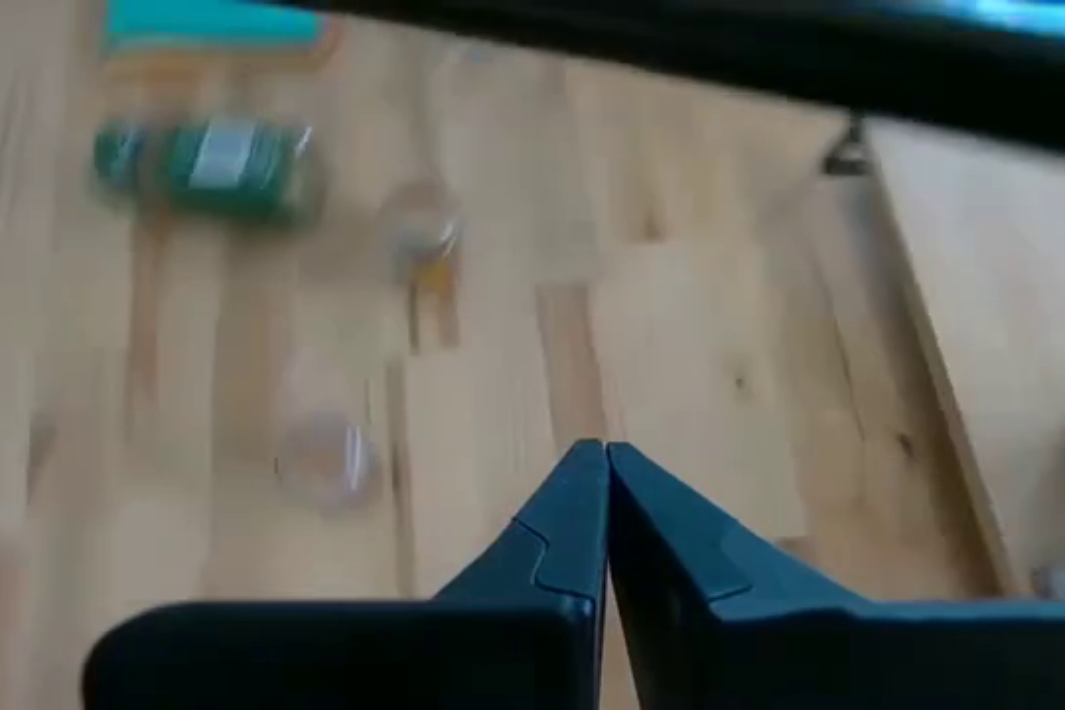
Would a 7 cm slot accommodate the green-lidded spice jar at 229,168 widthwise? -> yep
